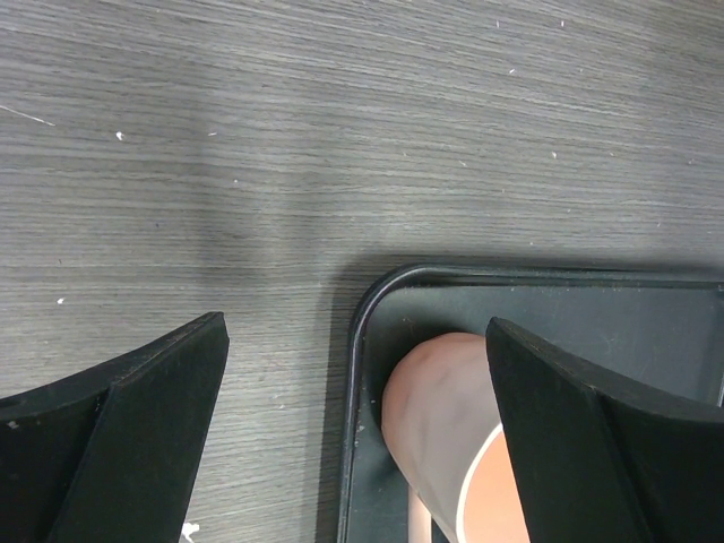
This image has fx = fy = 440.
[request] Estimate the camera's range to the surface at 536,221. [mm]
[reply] ~260 mm
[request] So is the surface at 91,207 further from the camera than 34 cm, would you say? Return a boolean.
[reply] False
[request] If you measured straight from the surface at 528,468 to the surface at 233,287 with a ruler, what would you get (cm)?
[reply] ~14.6 cm
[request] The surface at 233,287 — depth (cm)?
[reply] ~20.7 cm
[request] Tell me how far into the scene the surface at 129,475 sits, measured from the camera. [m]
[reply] ~0.087 m
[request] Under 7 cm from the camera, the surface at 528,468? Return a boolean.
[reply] False
